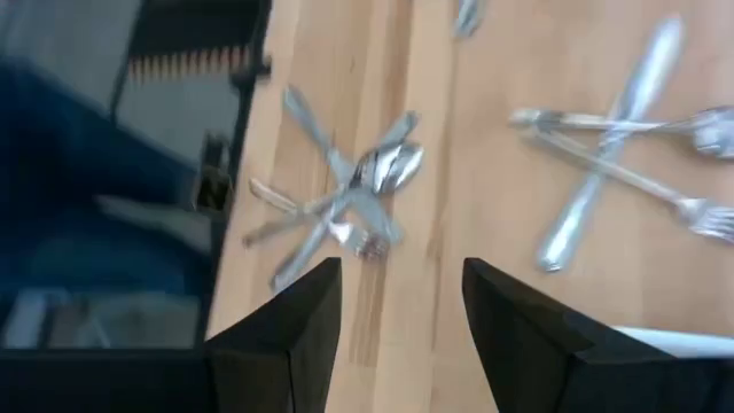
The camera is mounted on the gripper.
Question: Need the farther of point (188, 21) and point (364, 275) from the camera.
Answer: point (188, 21)

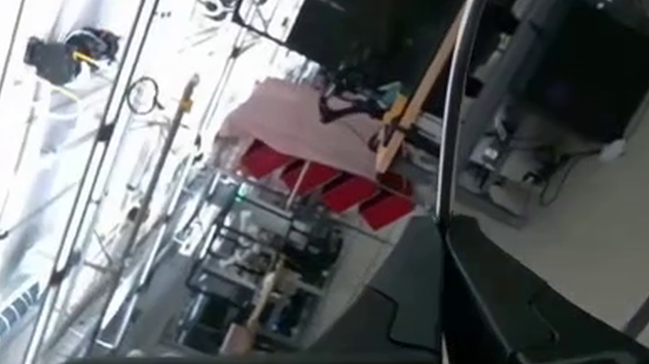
Question: Need the farther of point (352, 142) and point (571, 252) from the camera.
Answer: point (352, 142)

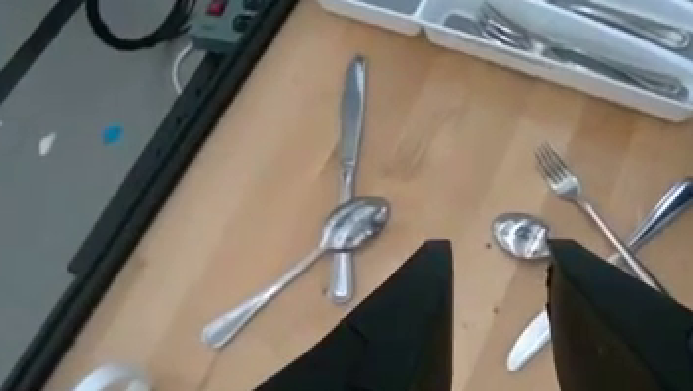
Question: Need the farther of point (615, 251) and point (14, 56) from the camera.
Answer: point (14, 56)

